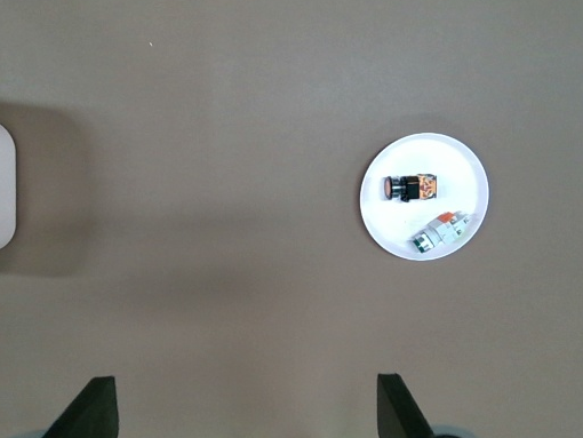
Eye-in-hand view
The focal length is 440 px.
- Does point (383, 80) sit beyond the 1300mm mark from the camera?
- no
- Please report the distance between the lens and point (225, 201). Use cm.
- 65.7cm
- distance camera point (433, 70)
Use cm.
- 62.9cm
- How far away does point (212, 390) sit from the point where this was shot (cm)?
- 70.7cm
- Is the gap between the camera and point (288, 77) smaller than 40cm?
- no
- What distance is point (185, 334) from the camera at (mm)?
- 691mm
